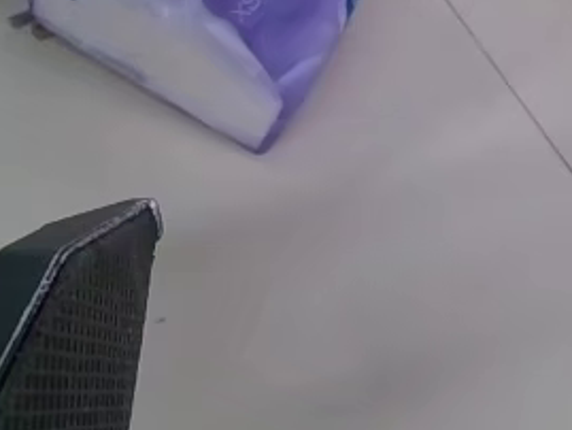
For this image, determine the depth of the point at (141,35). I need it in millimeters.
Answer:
275
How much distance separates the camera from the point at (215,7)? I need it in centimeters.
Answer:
26.9
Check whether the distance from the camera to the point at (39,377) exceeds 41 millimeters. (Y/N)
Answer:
Y
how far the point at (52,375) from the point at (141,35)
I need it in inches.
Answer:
8.6
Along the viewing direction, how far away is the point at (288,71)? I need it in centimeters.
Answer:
28.2
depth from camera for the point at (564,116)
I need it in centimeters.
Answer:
37.0
